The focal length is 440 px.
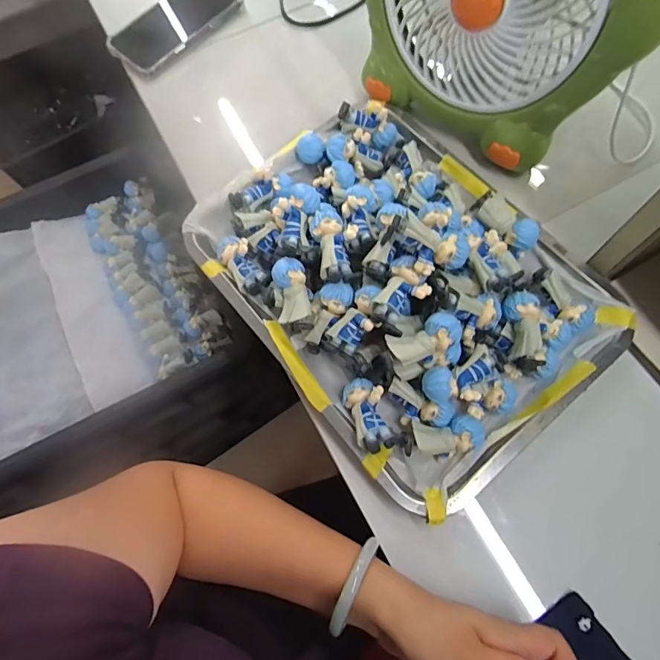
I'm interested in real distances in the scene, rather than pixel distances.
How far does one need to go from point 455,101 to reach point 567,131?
14.1cm

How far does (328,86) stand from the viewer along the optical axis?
0.551 meters

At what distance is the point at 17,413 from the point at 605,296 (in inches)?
29.03

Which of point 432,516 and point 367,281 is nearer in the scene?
point 432,516

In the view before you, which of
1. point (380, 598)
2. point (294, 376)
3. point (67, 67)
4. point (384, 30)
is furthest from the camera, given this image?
point (67, 67)

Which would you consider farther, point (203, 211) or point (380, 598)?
point (203, 211)

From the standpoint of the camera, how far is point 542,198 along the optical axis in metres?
0.441

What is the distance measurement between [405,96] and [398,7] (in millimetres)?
77

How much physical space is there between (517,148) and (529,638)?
1.273ft

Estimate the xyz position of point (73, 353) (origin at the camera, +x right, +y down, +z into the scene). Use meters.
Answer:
(-0.365, 0.033, 0.626)

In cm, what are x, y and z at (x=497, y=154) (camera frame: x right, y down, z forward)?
(16.1, -16.8, 42.2)

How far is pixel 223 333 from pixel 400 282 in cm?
38.0

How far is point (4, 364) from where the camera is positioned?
0.640 meters

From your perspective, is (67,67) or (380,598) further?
(67,67)

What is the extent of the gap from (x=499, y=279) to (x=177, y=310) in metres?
0.469

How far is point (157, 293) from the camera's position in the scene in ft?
2.181

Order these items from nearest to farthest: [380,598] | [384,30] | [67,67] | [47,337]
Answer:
1. [380,598]
2. [384,30]
3. [47,337]
4. [67,67]

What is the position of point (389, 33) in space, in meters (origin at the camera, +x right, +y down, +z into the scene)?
(0.055, -0.277, 0.410)

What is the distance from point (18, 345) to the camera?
646 mm

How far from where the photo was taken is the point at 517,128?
1.319ft

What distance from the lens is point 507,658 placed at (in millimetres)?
248

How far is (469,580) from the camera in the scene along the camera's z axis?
32.4 cm

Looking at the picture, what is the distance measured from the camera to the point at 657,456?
1.306ft
